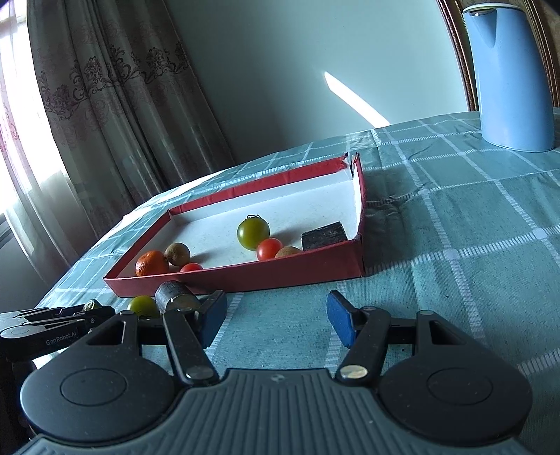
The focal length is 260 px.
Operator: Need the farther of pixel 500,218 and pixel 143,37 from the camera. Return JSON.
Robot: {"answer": "pixel 143,37"}
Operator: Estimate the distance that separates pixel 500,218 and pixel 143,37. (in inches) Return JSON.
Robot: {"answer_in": 60.6}
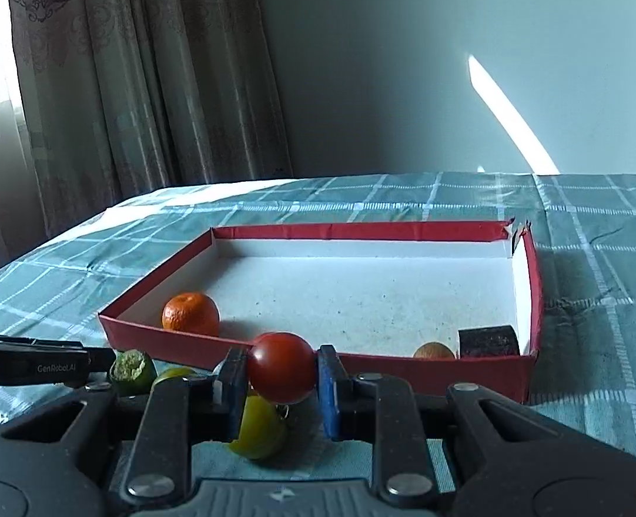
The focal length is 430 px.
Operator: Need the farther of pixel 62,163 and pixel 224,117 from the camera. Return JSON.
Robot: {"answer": "pixel 224,117"}
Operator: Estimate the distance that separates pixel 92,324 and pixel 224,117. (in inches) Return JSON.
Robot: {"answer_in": 42.3}
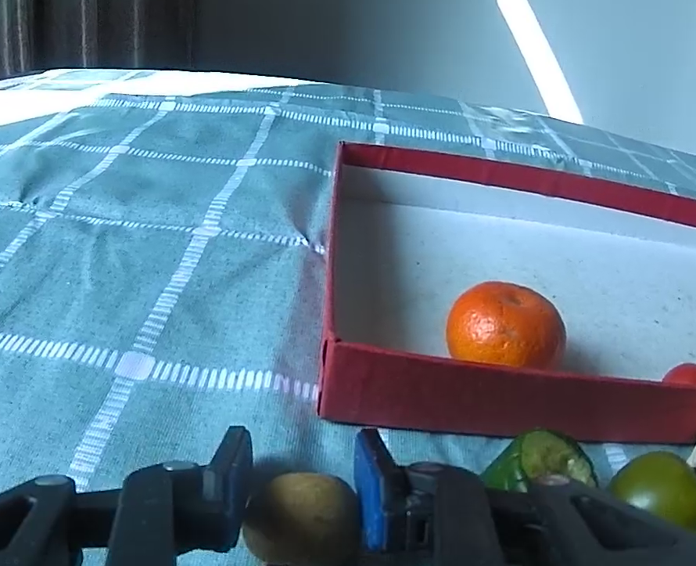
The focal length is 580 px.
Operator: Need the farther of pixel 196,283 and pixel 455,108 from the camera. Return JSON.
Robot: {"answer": "pixel 455,108"}
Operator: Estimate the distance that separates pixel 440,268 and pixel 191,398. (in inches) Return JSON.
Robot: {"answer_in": 5.7}
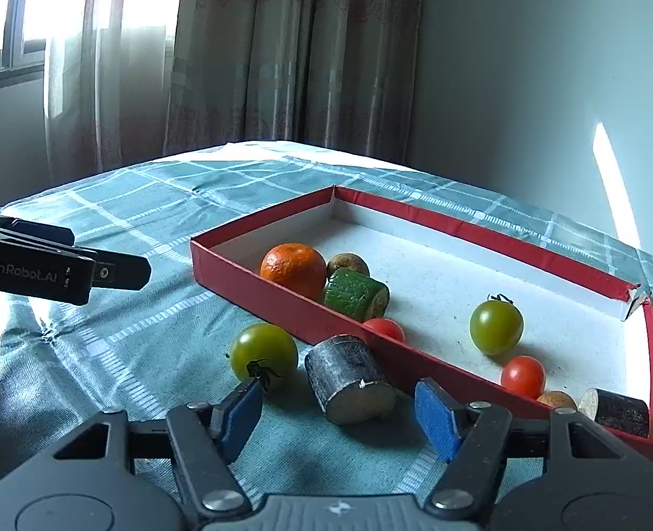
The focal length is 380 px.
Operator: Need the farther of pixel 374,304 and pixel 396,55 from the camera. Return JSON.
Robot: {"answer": "pixel 396,55"}
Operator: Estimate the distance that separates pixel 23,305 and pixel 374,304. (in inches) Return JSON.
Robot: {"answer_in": 9.9}
